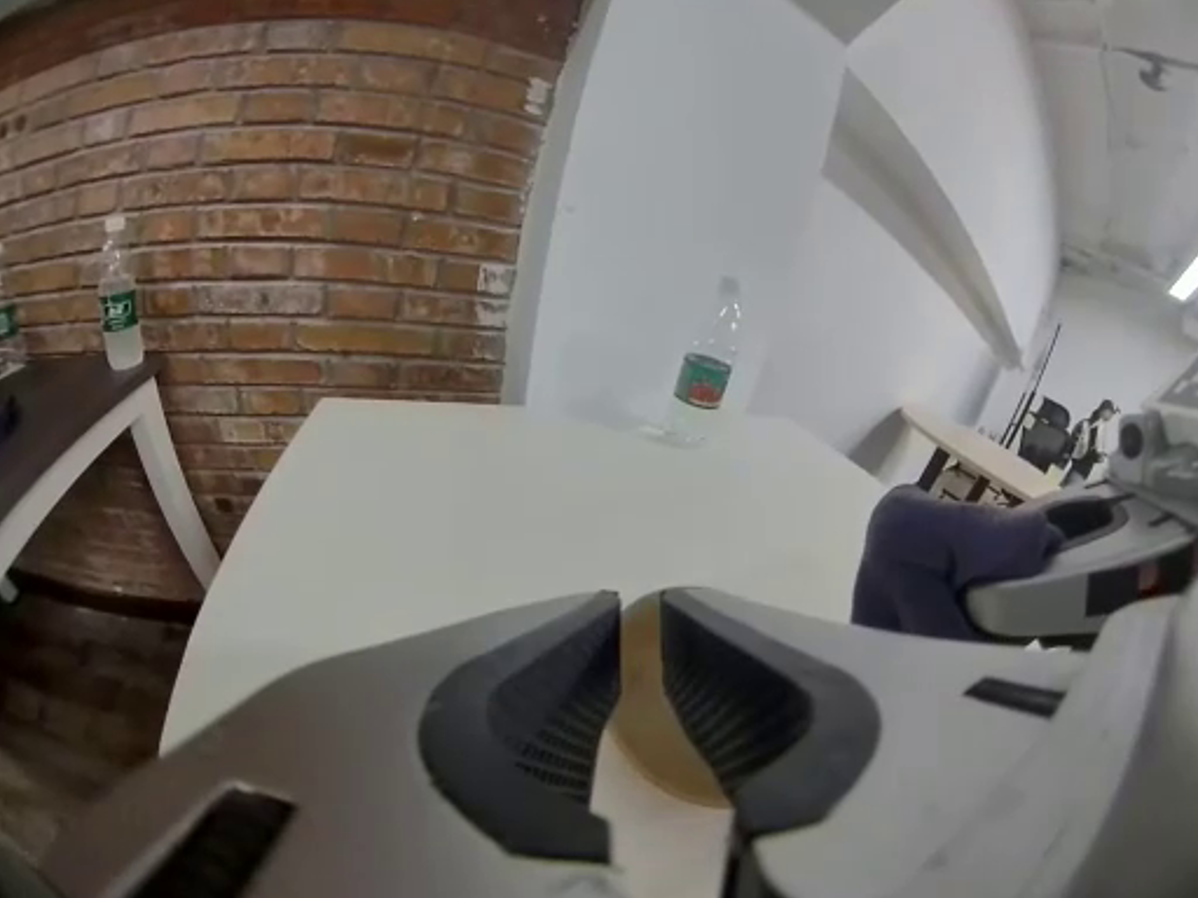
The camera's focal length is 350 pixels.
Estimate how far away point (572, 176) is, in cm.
35.4
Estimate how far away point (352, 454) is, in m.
0.280
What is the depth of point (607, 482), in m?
0.352
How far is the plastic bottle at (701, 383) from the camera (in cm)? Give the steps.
Real span ≈ 21.3 cm
Edges: (684, 443), (732, 279)
Span in pixels = sqrt((732 - 684)^2 + (443 - 279)^2) = 171 px
Depth = focal length * real span / span in pixels = 350 * 21.3 / 171 = 43.6 cm
